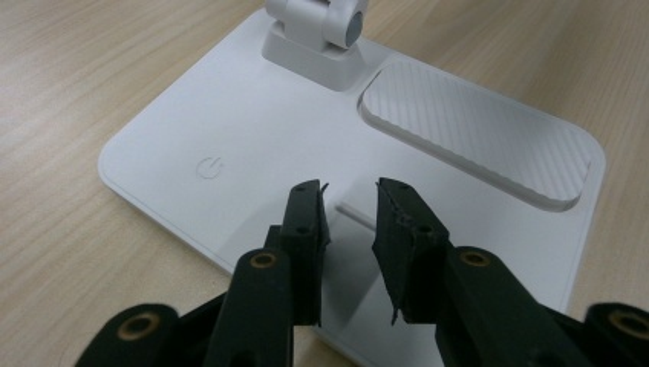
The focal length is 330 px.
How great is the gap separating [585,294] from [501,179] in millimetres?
52

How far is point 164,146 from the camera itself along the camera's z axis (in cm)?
13.0

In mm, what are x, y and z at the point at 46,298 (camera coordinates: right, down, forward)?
(-94, 40, 112)

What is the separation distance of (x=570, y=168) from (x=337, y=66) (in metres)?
0.096

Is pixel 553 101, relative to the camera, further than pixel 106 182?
Yes

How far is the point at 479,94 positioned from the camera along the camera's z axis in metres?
0.138

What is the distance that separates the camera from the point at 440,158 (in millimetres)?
124

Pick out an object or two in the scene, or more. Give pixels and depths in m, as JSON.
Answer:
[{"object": "hinge", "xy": [326, 23], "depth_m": 0.125}, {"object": "power symbol", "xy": [208, 167], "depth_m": 0.125}]

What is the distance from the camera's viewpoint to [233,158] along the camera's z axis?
0.417ft

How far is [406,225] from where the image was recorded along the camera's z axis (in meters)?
0.074

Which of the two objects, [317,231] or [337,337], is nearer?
[317,231]

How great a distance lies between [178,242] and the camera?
0.405 feet

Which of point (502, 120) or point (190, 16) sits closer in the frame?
point (502, 120)

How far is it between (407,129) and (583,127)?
3.97 inches

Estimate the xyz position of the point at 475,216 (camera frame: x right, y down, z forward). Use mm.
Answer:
(53, 12, 115)

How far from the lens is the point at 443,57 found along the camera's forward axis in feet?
0.601

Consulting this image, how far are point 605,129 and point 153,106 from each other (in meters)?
0.210

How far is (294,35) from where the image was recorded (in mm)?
136
